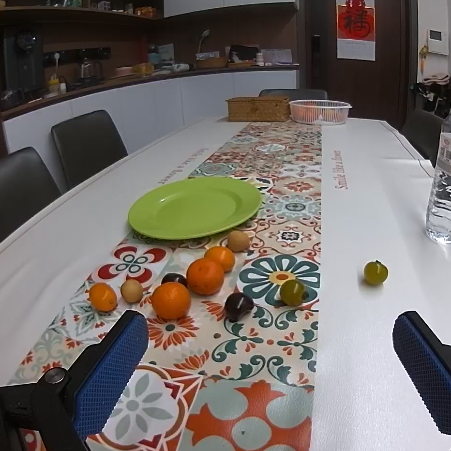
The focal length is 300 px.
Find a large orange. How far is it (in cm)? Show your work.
Pixel: (206, 273)
Edge pixels: (188, 268), (222, 285)
Size in pixels = √((222 - 188)² + (285 - 268)²) = 38 px
Real size ≈ 4.0 cm
Depth = focal length × real size / size in pixels = 300 × 4.0 / 38 = 31.6 cm
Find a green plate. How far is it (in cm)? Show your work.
Pixel: (192, 207)
Edge pixels: (128, 219), (261, 195)
Size in pixels = √((261 - 128)² + (219 - 195)²) = 135 px
Real size ≈ 21.8 cm
Depth = focal length × real size / size in pixels = 300 × 21.8 / 135 = 48.4 cm
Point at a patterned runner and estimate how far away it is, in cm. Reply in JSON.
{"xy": [206, 435], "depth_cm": 17.5}
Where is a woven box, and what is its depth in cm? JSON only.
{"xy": [265, 107], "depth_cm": 117.0}
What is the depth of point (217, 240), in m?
0.407
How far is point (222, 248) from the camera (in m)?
0.344
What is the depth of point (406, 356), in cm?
9.3
